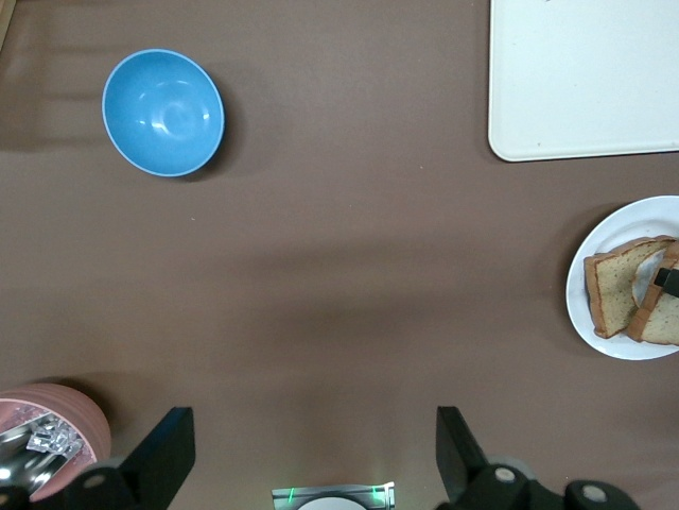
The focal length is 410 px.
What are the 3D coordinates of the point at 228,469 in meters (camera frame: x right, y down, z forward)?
(-0.178, 0.325, 0.635)

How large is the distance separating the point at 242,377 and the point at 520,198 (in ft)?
1.50

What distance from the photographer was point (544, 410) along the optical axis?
61.1 centimetres

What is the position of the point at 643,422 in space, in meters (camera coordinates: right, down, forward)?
(0.455, 0.246, 0.617)

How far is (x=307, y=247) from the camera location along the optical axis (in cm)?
54.5

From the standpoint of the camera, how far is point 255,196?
0.53 m

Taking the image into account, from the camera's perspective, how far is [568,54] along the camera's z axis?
0.49 meters

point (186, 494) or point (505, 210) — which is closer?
point (505, 210)

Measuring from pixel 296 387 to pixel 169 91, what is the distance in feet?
1.39

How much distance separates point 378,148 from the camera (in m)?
0.51

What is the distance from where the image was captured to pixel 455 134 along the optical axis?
1.673 ft

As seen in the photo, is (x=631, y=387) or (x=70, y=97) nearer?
(x=70, y=97)

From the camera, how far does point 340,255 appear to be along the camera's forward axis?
0.55 m

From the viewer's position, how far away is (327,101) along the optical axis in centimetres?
50.0

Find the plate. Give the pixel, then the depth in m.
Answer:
[610,239], 0.539 m

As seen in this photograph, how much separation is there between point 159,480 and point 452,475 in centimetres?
8.9

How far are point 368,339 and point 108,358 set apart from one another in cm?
37.4

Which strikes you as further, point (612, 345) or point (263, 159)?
point (612, 345)
